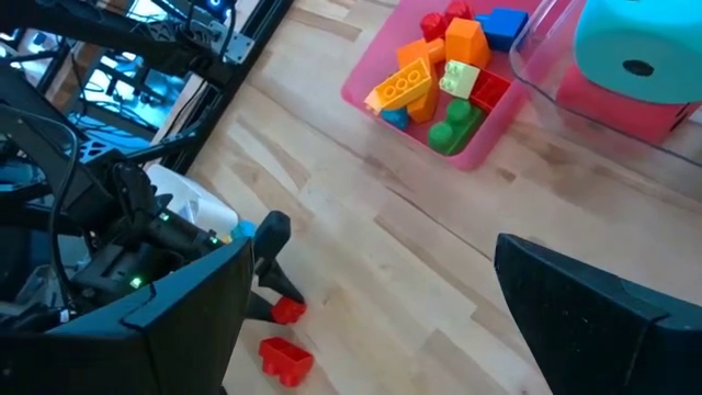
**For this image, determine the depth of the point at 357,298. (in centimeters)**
42.9 cm

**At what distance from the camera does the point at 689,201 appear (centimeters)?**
28.9 cm

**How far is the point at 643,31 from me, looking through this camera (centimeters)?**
19.8 cm

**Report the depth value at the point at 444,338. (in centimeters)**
36.3 cm

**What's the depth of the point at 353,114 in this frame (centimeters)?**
50.9 cm

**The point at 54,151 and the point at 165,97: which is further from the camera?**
the point at 165,97

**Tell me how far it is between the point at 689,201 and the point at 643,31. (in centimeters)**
17.5 cm

